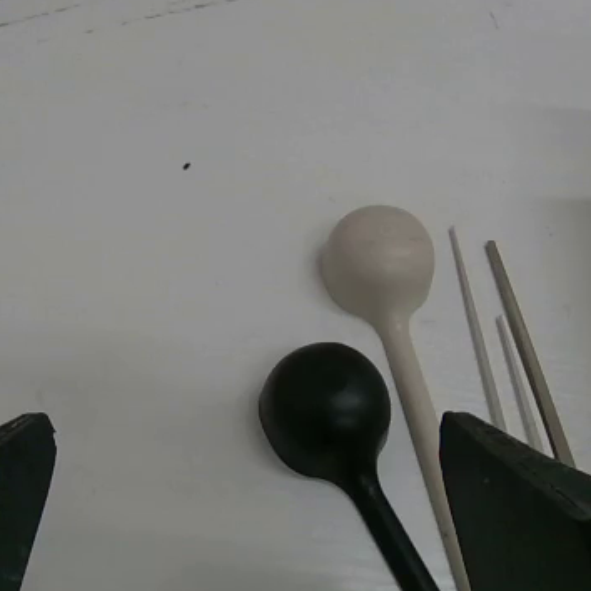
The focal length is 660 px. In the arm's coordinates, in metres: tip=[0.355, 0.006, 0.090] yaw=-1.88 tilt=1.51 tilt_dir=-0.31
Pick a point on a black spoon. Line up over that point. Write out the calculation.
Black spoon: pixel (323, 404)
Going straight down, the gripper lands at: (239, 546)
Gap right in the image ≈ 0.027 m
Gap up in the image ≈ 0.040 m
Image right, in the arm's axes = (cos(yaw), sin(yaw)) = (cos(-1.88), sin(-1.88)) = (-0.304, -0.953)
Image up, in the arm's axes = (-sin(yaw), cos(yaw)) = (0.953, -0.304)
Move = gap right × image right + gap up × image up = 0.027 × (-0.304, -0.953) + 0.040 × (0.953, -0.304) = (0.030, -0.038) m
Target = tip + move = (0.355, 0.006) + (0.030, -0.038) = (0.385, -0.032) m
Length of the move = √(0.030² + (-0.038)²) = 0.048 m
Lined up before moving (within 0.02 m)? 0.048 ≥ 0.02, so no
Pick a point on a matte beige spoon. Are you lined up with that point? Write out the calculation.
Matte beige spoon: pixel (379, 259)
Going straight down, the gripper lands at: (239, 546)
Gap right in the image ≈ 0.053 m
Gap up in the image ≈ 0.105 m
Image right, in the arm's axes = (cos(yaw), sin(yaw)) = (cos(-1.88), sin(-1.88)) = (-0.304, -0.953)
Image up, in the arm's axes = (-sin(yaw), cos(yaw)) = (0.953, -0.304)
Move = gap right × image right + gap up × image up = 0.053 × (-0.304, -0.953) + 0.105 × (0.953, -0.304) = (0.084, -0.082) m
Target = tip + move = (0.355, 0.006) + (0.084, -0.082) = (0.439, -0.076) m
Length of the move = √(0.084² + (-0.082)²) = 0.117 m
Lined up (within 0.02 m)? 0.117 ≥ 0.02, so no
